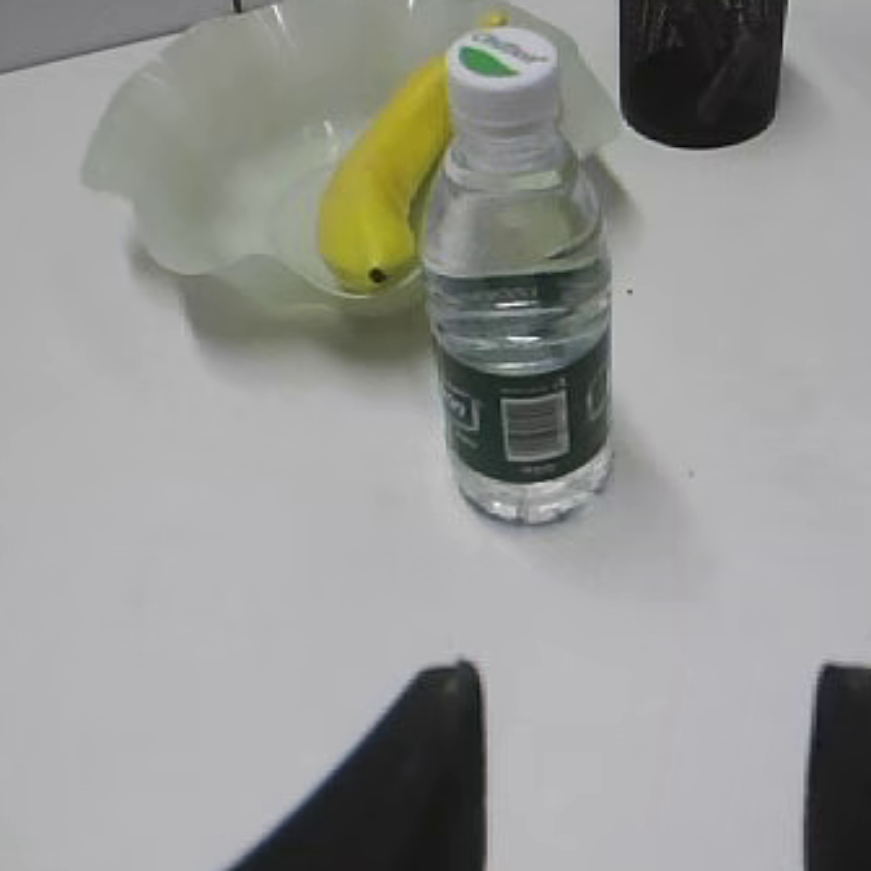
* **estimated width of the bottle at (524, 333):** 0.054 m.
